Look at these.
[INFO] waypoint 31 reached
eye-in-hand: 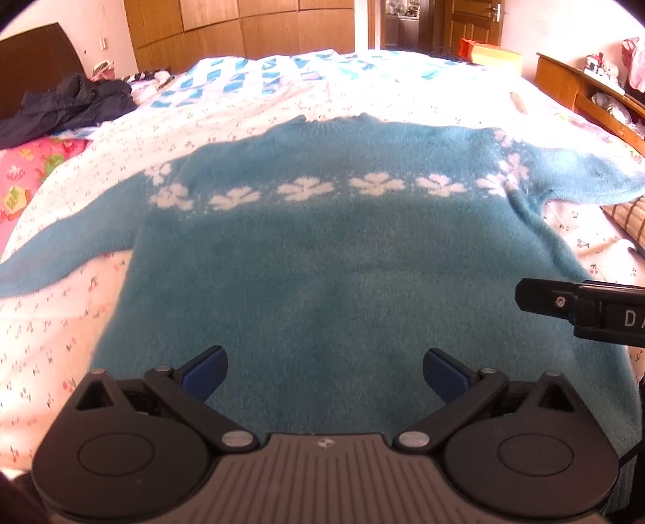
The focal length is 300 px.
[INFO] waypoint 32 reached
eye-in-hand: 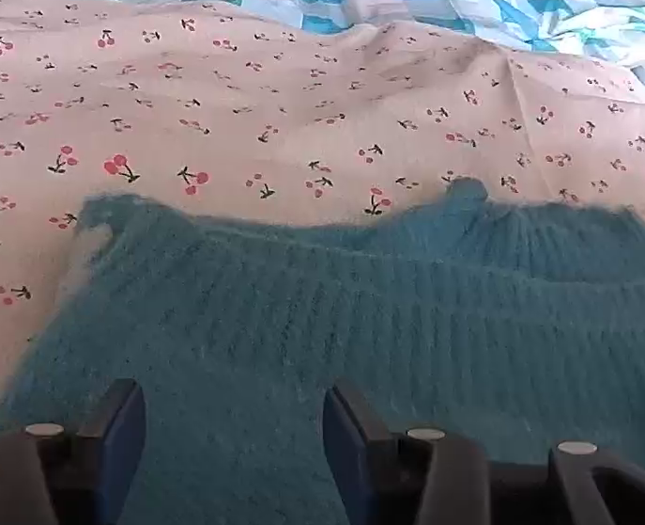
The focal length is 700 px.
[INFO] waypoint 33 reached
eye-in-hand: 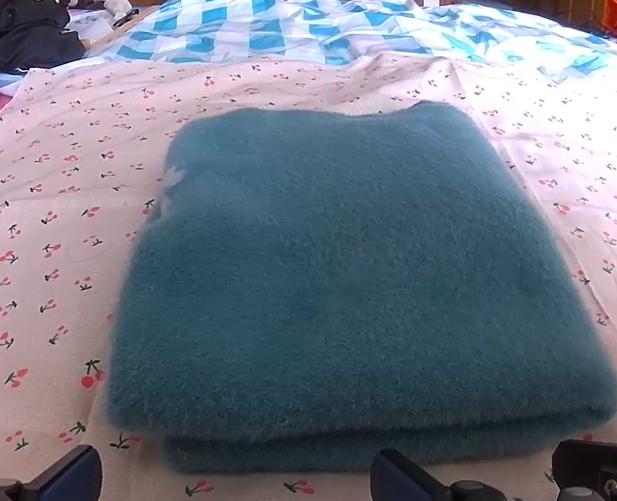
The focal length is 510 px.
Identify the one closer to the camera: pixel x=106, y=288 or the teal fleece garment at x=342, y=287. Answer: the teal fleece garment at x=342, y=287
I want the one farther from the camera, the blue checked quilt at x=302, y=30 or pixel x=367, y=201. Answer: the blue checked quilt at x=302, y=30
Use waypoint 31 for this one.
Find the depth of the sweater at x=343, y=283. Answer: 21.6 centimeters
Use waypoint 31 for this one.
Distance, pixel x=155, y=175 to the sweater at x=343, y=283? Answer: 30.0 centimeters
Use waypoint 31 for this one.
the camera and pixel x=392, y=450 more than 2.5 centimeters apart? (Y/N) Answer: Y
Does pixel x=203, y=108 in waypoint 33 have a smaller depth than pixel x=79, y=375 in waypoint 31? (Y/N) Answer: N
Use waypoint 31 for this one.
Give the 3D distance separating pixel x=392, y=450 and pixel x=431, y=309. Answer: 15.6 centimeters
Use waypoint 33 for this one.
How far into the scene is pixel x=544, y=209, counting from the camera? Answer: 36.4 centimeters
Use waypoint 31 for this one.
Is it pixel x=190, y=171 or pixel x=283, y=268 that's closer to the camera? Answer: pixel x=283, y=268
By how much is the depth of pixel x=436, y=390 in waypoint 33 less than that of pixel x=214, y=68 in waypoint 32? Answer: 29.3 centimeters
